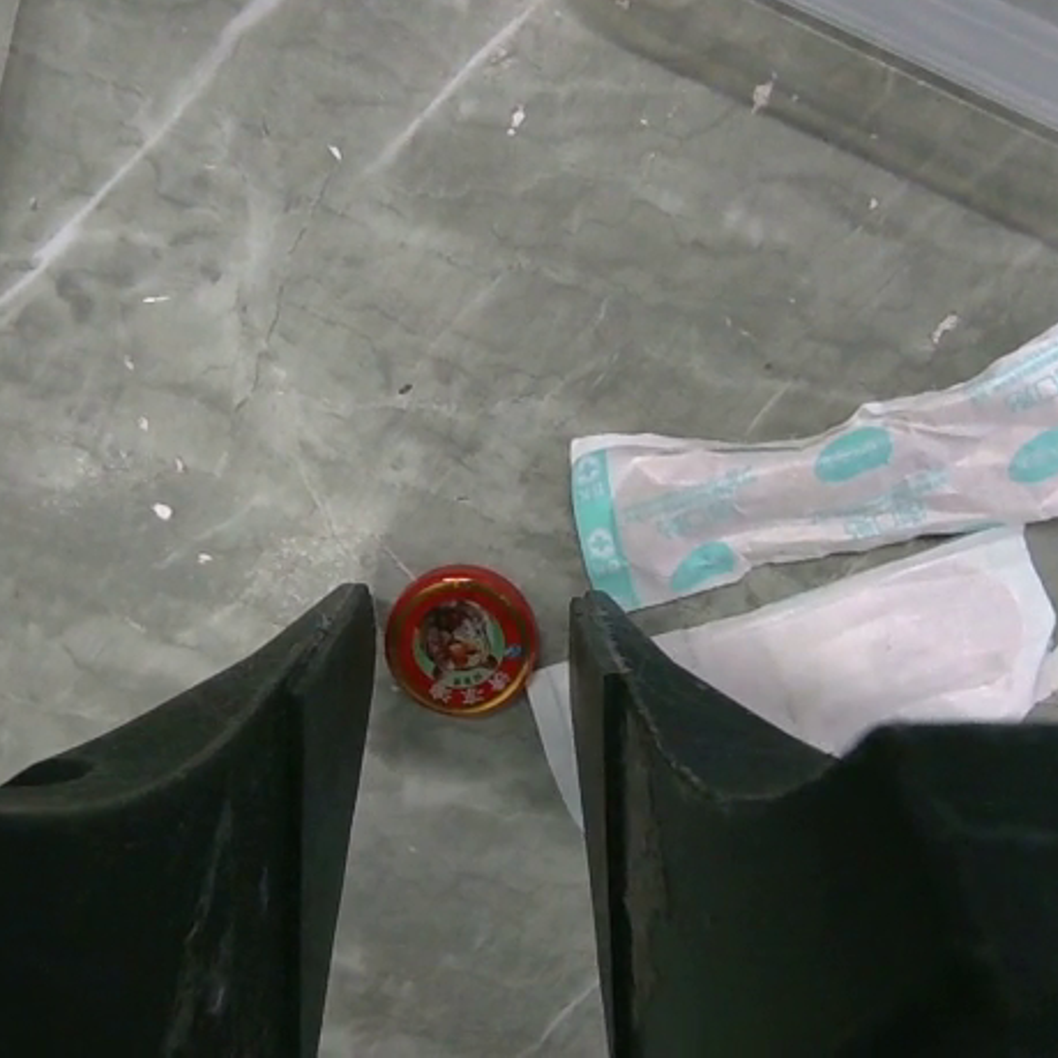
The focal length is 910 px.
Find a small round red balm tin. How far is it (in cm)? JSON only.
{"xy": [459, 630], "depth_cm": 15.5}
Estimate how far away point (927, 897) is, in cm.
3.1
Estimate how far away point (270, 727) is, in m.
0.090
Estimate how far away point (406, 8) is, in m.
0.140
